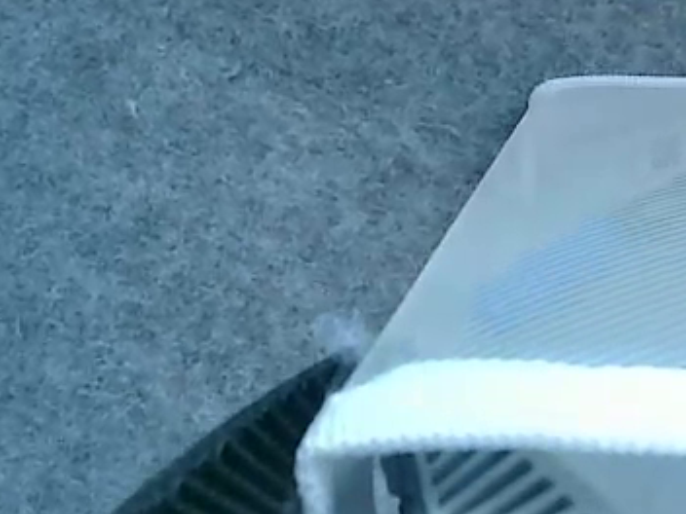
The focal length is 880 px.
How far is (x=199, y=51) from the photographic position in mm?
320

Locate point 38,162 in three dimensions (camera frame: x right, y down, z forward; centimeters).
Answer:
(-10.7, -3.3, 31.6)

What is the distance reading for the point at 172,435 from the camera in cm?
30.2

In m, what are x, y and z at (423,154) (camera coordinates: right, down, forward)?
(0.029, -0.037, 0.313)

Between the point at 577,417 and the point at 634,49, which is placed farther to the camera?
the point at 634,49

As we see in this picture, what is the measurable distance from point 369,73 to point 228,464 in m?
0.234

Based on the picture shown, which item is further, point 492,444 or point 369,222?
point 369,222

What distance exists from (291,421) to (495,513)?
0.032m

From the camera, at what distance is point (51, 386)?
30.6cm

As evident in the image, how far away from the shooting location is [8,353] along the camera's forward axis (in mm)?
308

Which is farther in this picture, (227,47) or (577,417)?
(227,47)

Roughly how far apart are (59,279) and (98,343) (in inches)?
1.04

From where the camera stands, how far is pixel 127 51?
0.321 m

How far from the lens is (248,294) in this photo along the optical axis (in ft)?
1.013

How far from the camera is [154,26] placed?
0.321m

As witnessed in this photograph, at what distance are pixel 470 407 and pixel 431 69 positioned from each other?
23.6 cm

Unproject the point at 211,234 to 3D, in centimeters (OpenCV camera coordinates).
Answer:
(-4.6, -0.8, 31.2)

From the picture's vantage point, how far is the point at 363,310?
30.5 centimetres

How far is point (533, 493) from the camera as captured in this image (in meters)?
0.093

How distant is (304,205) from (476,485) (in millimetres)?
223

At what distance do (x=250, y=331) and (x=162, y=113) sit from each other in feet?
0.276
